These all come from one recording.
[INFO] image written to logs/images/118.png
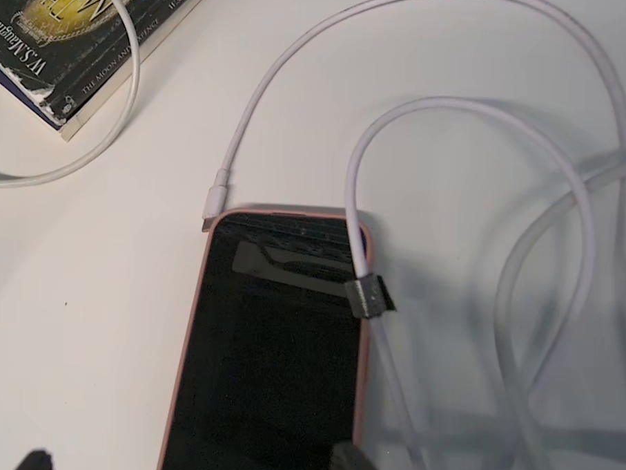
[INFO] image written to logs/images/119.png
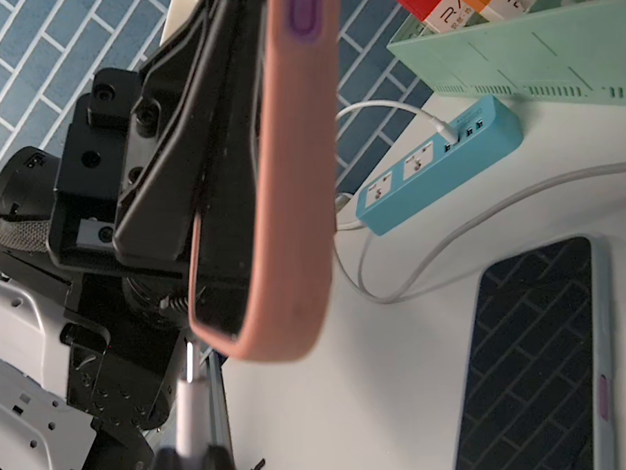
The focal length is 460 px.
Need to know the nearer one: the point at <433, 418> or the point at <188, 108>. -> The point at <188, 108>
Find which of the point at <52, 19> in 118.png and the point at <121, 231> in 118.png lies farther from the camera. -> The point at <52, 19> in 118.png
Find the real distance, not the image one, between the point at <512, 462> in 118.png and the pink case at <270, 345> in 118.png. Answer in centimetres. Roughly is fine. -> 9 centimeters
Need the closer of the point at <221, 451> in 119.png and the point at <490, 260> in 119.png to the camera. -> The point at <221, 451> in 119.png
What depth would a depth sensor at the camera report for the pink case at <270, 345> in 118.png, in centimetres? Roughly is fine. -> 20 centimeters
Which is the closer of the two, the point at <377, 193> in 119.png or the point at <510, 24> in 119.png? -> The point at <510, 24> in 119.png
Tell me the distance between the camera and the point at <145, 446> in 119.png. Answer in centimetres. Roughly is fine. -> 38 centimeters
